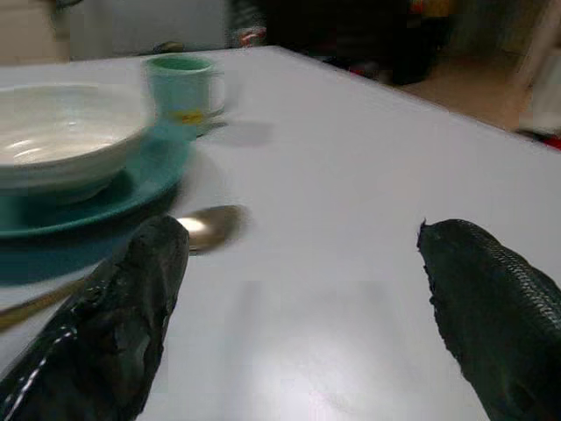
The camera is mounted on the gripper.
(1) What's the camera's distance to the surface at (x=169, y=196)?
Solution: 12.8 inches
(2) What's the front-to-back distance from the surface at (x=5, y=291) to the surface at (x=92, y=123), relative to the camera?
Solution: 4.0 inches
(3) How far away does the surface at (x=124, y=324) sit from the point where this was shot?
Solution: 2.5 inches
